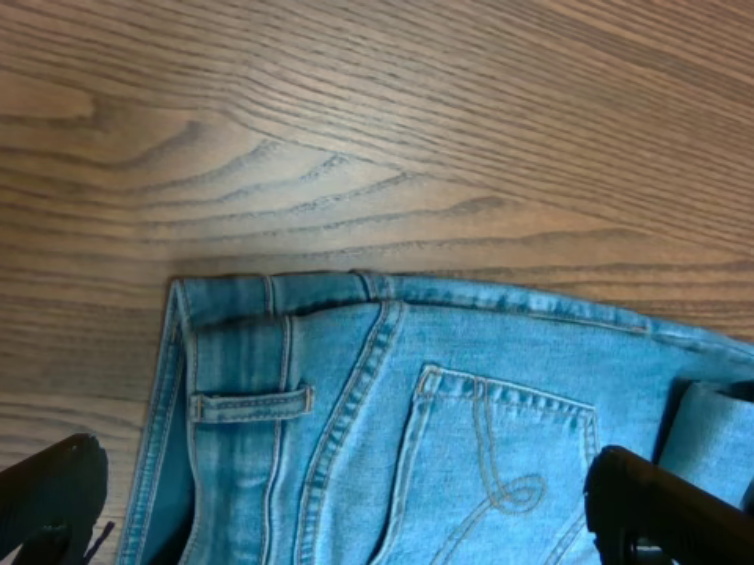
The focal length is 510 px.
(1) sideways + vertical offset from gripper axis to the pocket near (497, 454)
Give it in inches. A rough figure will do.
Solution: 3 to the right, 5 down
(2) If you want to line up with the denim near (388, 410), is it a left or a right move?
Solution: right
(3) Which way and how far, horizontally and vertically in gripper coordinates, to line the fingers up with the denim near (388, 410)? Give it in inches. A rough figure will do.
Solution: 1 to the right, 3 down
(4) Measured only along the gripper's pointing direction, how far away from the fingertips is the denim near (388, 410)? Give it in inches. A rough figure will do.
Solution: 4
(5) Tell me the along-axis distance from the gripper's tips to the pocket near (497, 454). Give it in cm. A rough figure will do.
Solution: 12
